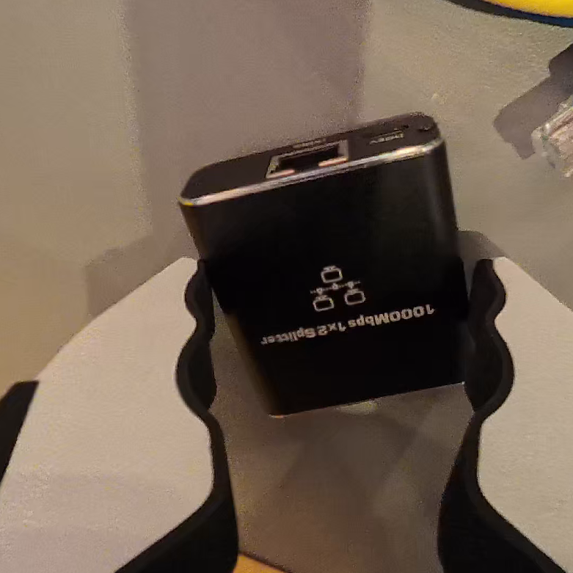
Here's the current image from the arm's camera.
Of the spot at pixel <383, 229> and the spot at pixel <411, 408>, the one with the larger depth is the spot at pixel <411, 408>.
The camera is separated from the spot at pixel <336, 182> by 114 mm.
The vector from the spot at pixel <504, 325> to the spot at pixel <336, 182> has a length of 42 mm.
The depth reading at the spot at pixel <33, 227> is 160 mm.
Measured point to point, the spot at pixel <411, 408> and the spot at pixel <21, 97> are 125 mm apart.
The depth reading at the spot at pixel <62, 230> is 158 mm.
